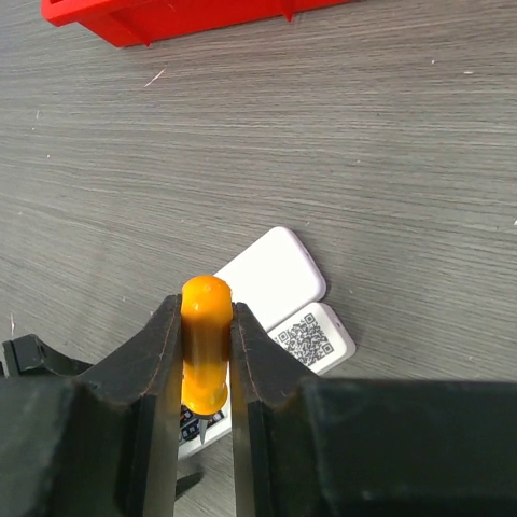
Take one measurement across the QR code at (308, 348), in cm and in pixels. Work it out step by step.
Physical span ≈ 2.4 cm
Edge pixels: (293, 325), (317, 361)
Span in the image = √((317 − 293)² + (361 − 325)²) = 43 px
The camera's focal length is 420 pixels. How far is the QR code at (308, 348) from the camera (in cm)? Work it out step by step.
Depth = focal length × physical span ÷ span in the image = 420 × 2.4 ÷ 43 = 23.4 cm
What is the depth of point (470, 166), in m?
0.227
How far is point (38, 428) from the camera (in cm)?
3.1
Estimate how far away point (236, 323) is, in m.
0.116
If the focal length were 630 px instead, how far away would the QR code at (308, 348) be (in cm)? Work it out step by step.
Depth = focal length × physical span ÷ span in the image = 630 × 2.4 ÷ 43 = 35.2 cm
